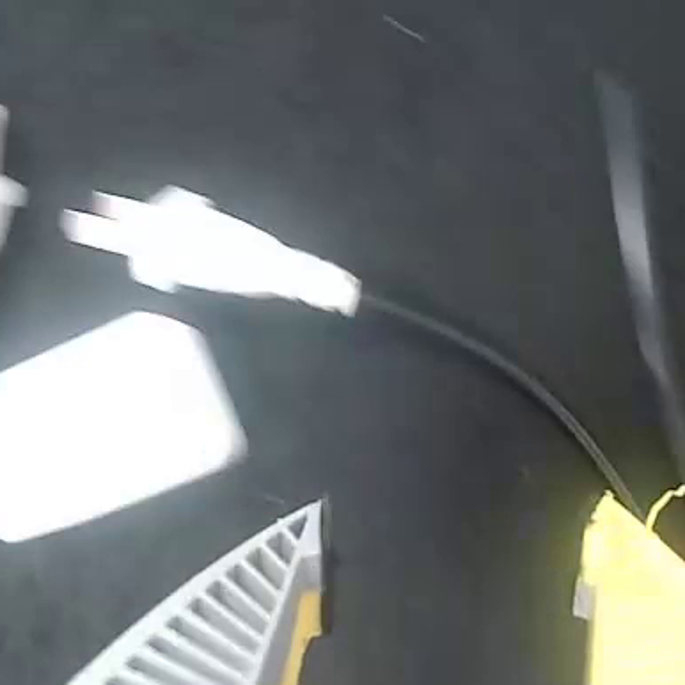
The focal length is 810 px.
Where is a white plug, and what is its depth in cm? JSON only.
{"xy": [178, 240], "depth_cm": 17.6}
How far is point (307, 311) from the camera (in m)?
0.178
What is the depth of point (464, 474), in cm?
17.9
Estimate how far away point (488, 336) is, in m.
0.181
